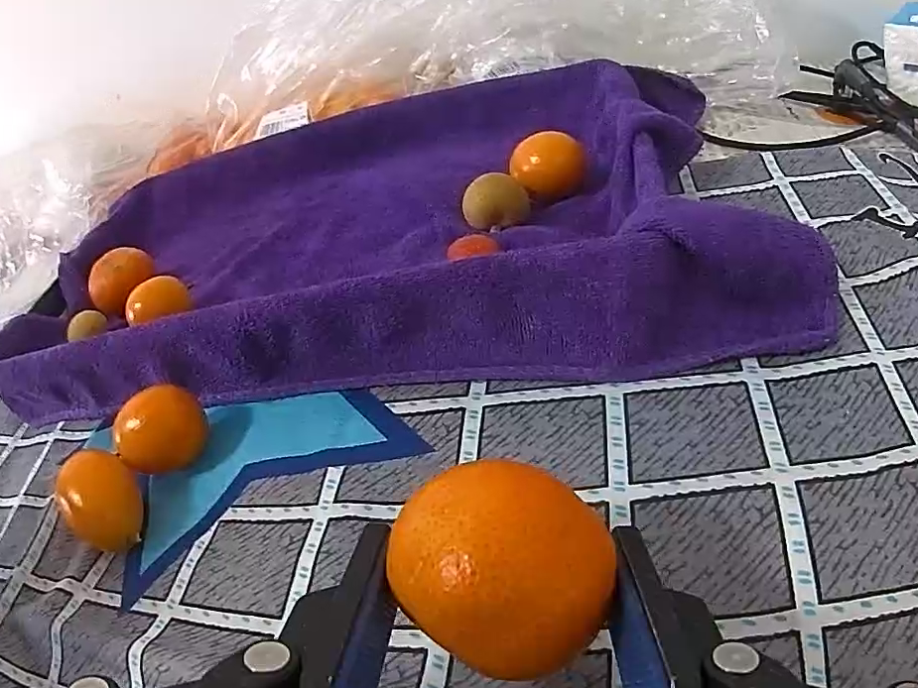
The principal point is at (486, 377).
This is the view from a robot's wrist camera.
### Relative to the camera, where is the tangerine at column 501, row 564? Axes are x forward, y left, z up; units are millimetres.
(92, 0, -27)

